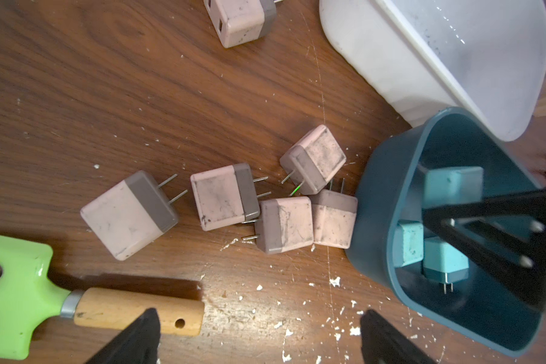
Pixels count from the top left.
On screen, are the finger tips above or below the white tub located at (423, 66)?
Below
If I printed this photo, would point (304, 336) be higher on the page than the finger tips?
No
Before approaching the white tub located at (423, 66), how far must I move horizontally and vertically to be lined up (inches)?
Right by 5.4 in, up by 3.9 in
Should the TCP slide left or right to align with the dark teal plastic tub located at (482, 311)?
Right
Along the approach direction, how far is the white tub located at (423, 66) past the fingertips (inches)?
Roughly 5.1 in
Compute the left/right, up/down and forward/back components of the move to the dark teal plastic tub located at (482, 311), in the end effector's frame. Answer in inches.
Right by 10.7 in, down by 5.6 in, forward by 3.8 in
